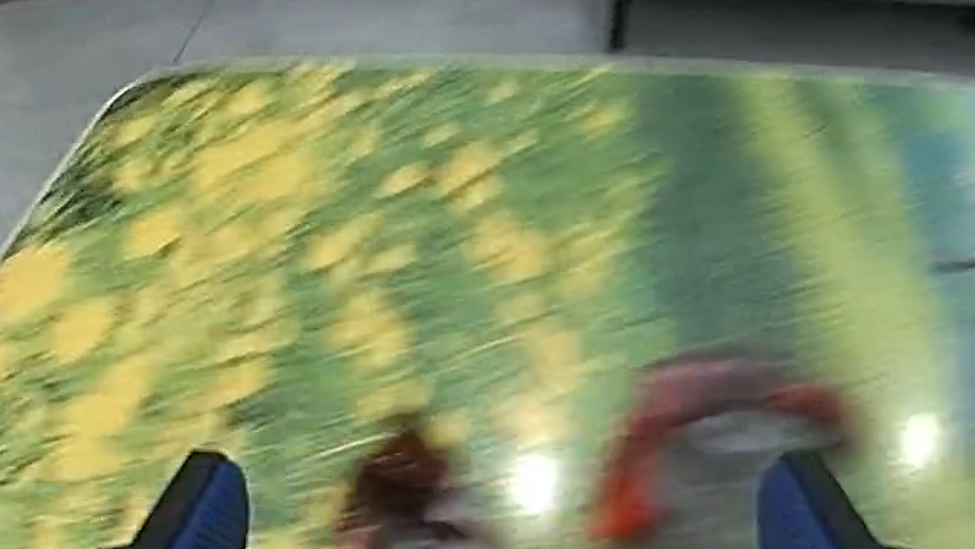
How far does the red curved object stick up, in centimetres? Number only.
3.1

